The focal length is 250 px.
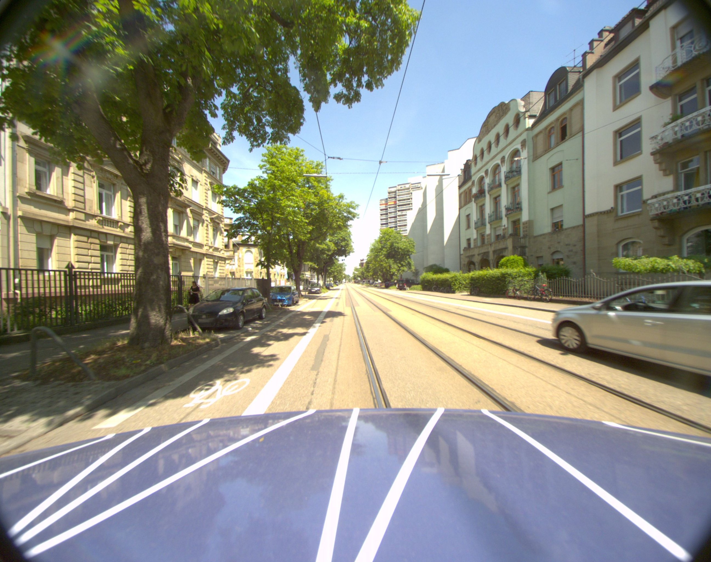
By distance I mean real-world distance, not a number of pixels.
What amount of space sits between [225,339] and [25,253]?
11.8 meters

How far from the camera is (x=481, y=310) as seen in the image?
13159 millimetres

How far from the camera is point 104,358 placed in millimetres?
5202

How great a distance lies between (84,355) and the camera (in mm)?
5567

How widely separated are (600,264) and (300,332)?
2063 cm

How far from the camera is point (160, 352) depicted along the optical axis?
18.1 ft

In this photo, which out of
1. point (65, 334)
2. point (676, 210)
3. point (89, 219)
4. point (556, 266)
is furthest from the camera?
point (556, 266)

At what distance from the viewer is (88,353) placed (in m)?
5.66

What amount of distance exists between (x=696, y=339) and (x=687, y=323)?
0.75 ft

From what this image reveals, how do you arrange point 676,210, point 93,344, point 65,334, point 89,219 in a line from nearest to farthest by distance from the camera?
point 93,344 → point 65,334 → point 676,210 → point 89,219

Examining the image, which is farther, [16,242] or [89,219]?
[89,219]

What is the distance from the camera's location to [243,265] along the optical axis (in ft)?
131

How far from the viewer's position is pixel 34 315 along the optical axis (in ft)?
23.4

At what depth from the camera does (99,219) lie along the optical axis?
47.8 ft

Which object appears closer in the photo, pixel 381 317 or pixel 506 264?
pixel 381 317

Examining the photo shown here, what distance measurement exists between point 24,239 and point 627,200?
116ft

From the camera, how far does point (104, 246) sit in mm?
15529

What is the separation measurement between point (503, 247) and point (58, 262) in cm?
3178

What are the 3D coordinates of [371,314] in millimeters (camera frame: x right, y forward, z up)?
(716, 12151, -1485)

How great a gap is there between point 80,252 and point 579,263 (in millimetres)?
32047

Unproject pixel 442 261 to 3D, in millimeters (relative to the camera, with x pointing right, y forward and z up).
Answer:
(17623, 51448, 4503)

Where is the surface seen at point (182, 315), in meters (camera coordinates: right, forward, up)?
(-4.71, 6.75, -0.87)

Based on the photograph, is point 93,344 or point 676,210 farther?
point 676,210
